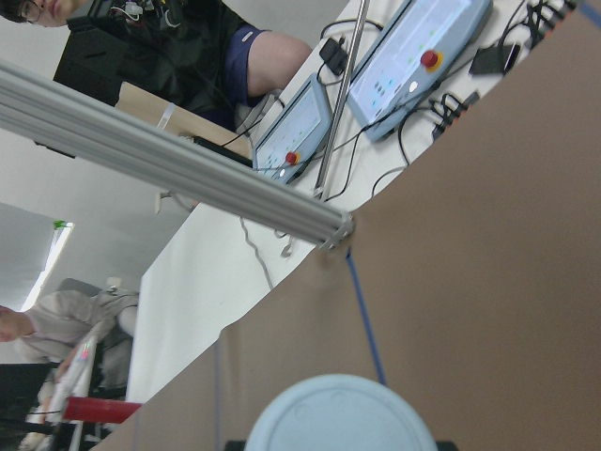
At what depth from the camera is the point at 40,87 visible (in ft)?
1.419

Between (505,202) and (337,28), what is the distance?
0.791 meters

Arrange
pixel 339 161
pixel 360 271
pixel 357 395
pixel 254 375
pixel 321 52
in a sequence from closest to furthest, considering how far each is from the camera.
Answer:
pixel 357 395
pixel 360 271
pixel 254 375
pixel 339 161
pixel 321 52

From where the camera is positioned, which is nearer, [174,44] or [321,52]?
[321,52]

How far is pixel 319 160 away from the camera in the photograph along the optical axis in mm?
994

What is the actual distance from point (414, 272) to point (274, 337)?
0.304 metres

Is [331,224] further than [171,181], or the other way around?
[331,224]

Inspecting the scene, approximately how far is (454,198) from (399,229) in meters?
0.088

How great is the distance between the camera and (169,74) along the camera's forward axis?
1.448 metres

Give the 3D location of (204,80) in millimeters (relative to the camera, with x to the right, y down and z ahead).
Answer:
(-329, -486, 1468)

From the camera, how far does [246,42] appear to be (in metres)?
1.399

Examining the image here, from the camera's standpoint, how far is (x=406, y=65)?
802 millimetres

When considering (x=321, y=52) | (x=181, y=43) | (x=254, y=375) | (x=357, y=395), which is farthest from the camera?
(x=181, y=43)

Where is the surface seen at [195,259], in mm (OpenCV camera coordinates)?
(-345, 116, 1415)

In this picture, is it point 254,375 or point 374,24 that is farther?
point 374,24

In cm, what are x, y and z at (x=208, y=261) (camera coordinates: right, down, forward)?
(-28.3, 11.5, 132.3)

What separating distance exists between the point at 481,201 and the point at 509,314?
0.133m

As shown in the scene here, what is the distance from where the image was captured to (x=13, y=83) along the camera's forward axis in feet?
1.368

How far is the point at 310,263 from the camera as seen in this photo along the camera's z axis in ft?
2.356

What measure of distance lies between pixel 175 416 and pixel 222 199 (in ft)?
2.029

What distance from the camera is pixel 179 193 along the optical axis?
1.770 feet

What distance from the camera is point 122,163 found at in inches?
19.32

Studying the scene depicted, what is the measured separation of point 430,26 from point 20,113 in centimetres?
66.2
